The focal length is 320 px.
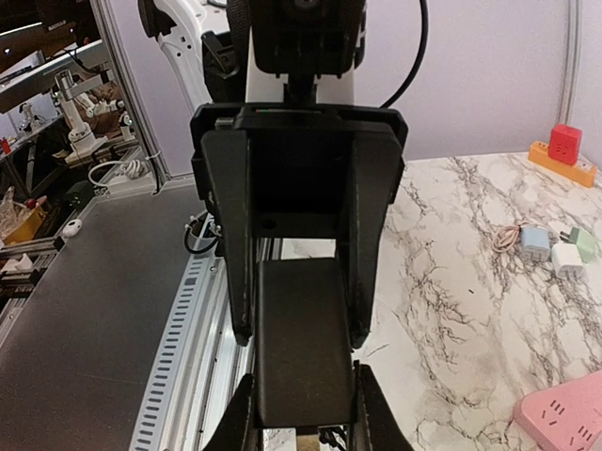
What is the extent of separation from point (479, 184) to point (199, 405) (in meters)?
0.564

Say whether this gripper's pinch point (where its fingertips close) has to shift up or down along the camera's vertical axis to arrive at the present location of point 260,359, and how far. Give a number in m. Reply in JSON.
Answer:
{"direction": "up", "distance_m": 0.017}

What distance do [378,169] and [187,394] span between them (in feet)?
1.089

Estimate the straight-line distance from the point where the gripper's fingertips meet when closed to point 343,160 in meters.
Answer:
0.094

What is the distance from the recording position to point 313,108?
0.141 meters

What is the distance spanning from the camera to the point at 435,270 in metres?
0.401

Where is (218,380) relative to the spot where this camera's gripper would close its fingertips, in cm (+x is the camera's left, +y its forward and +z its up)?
(8.5, 23.8, -12.5)

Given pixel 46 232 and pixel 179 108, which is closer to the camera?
pixel 179 108

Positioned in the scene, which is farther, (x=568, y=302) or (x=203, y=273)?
(x=203, y=273)

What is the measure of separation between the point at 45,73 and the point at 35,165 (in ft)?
9.827

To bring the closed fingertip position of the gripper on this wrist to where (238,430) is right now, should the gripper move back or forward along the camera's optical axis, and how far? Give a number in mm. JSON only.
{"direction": "back", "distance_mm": 28}

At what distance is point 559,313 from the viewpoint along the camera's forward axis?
0.976 ft

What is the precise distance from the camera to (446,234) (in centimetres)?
44.9

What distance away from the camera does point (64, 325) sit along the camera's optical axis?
1.409 ft

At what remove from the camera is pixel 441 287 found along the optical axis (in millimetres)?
377

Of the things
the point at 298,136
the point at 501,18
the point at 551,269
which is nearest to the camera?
the point at 298,136

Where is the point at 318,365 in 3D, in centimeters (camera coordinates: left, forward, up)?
(-0.6, 7.7, -3.6)

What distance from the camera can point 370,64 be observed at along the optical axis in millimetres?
592

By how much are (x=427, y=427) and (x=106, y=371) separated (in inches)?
15.41

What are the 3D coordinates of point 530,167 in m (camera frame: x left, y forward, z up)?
(-0.491, 0.541, 0.116)

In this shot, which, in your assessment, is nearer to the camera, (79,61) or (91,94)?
(79,61)

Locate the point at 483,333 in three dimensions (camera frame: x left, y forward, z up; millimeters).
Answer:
(-217, 313, -125)

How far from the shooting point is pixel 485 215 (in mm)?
462

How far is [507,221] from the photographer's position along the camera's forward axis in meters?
0.440

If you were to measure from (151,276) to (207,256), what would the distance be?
0.101 meters

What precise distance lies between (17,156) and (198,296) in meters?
3.589

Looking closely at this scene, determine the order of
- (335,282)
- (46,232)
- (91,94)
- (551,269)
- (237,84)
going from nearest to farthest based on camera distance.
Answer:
(335,282), (237,84), (551,269), (46,232), (91,94)
